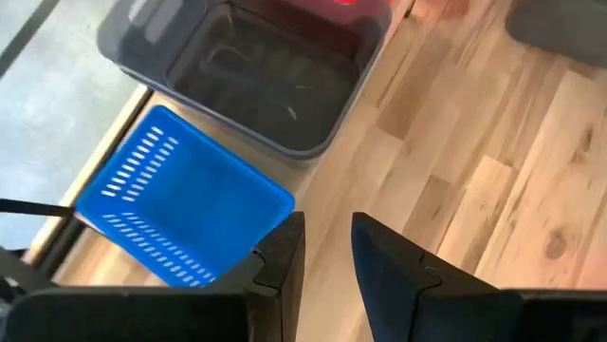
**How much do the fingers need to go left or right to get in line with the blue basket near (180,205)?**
14.0 cm left

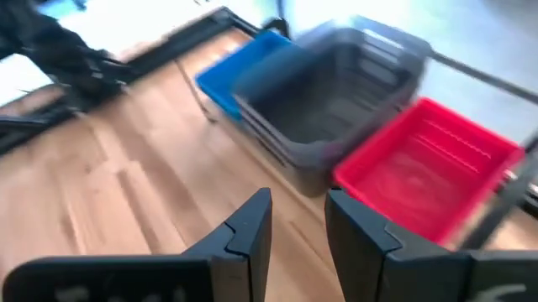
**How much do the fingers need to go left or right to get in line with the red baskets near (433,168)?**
18.5 cm right

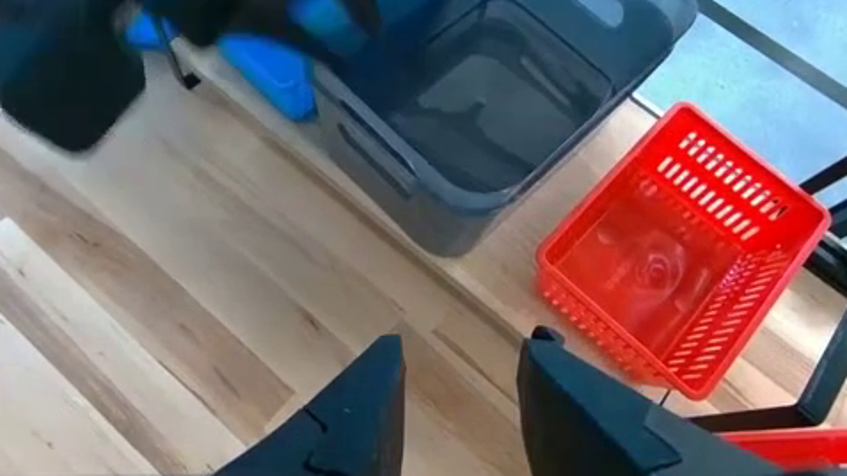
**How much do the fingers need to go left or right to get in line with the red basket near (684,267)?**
17.6 cm right

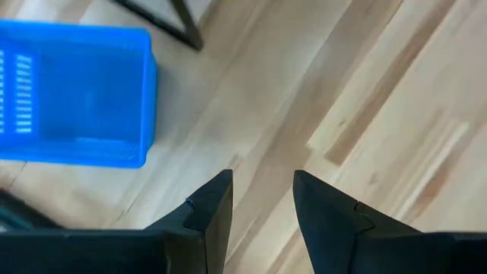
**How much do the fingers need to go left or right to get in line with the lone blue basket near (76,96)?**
18.9 cm left

